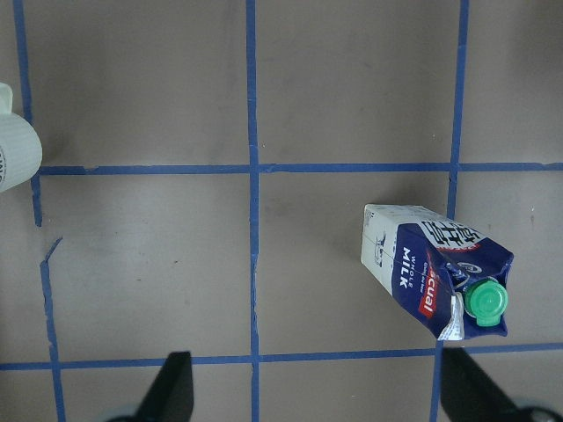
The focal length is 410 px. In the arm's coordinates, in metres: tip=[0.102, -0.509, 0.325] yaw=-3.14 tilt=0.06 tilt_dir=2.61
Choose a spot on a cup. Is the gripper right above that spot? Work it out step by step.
Cup: pixel (20, 145)
Going straight down, the gripper lands at: (278, 225)
Offset right in the picture ~ -0.250 m
Offset up in the picture ~ 0.095 m
Picture right, in the arm's axes = (cos(yaw), sin(yaw)) = (cos(-3.14), sin(-3.14)) = (-1.000, -0.002)
Picture up, in the arm's axes = (-sin(yaw), cos(yaw)) = (0.002, -1.000)
Move = offset right * picture right + offset up * picture up = -0.250 * (-1.000, -0.002) + 0.095 * (0.002, -1.000) = (0.250, -0.095) m
Target = tip + move = (0.102, -0.509) + (0.250, -0.095) = (0.352, -0.604) m
Distance to move = sqrt(0.250**2 + (-0.095)**2) = 0.267 m
Lined up (within 0.02 m)? 0.267 >= 0.02, so no
